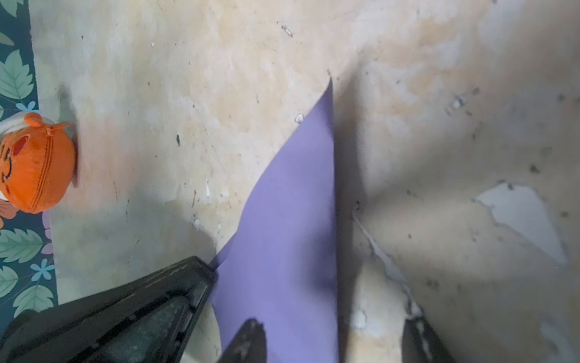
**How much distance lies between the purple paper at <291, 215> and the surface at <55, 15>, point to point?
[A] 66 centimetres
[B] 46 centimetres
[C] 94 centimetres
[D] 136 centimetres**
B

**depth of the purple paper at <291, 215>
[A] 13 centimetres
[B] 21 centimetres**
A

**From where the camera sits, does the surface at <369, 138> lie nearer than the surface at <199, 353>?
[A] No
[B] Yes**
B

**What's the z-distance of the surface at <539, 191> from the camera?
[A] 17 centimetres
[B] 7 centimetres
[C] 11 centimetres**
B

**distance the surface at <369, 138> and the surface at <252, 290>
[A] 5 centimetres
[B] 9 centimetres**
B

**Need depth of the surface at <427, 98> from the camera.
[A] 5 centimetres
[B] 9 centimetres
[C] 3 centimetres
[D] 16 centimetres**
B

